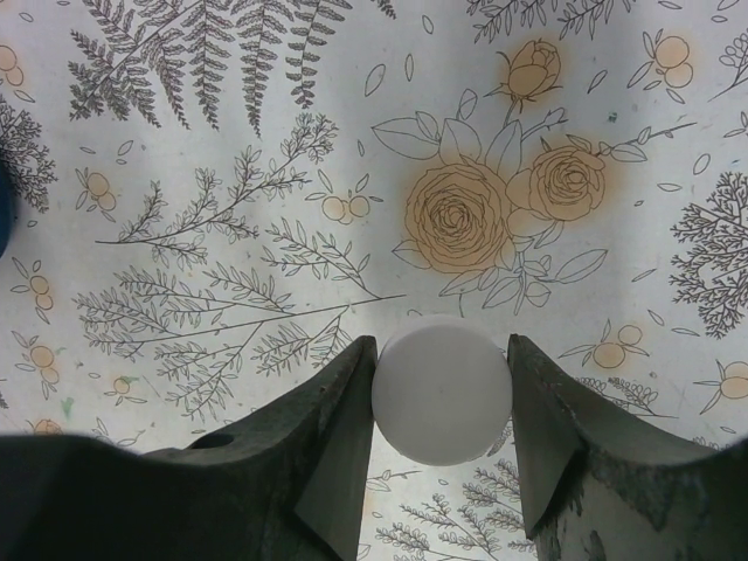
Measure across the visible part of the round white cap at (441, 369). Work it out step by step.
Physical size ~ 4.1 cm
Opposite edges: (441, 314), (441, 465)
Apparent size = 465 - 314 = 151 px
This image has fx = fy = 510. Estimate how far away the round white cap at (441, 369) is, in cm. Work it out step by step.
Distance = focal length * physical size / apparent size = 510 * 4.1 / 151 = 13.8 cm
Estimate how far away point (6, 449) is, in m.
0.034
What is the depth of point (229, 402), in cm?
22.9
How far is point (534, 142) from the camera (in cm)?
17.7
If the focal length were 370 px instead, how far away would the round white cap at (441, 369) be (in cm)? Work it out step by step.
Distance = focal length * physical size / apparent size = 370 * 4.1 / 151 = 10.0 cm
